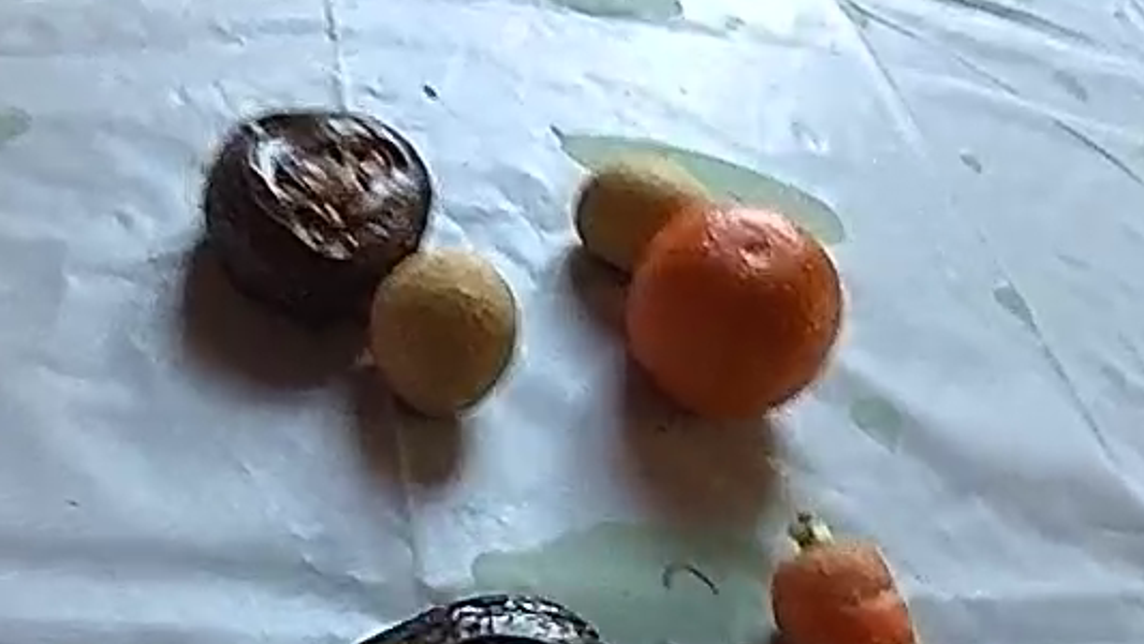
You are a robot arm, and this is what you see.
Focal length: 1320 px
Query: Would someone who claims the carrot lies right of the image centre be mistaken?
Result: no
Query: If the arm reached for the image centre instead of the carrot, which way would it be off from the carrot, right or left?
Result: left
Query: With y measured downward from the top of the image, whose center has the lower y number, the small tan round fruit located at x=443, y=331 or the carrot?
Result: the small tan round fruit
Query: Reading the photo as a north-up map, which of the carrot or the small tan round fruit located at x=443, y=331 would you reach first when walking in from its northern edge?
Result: the small tan round fruit
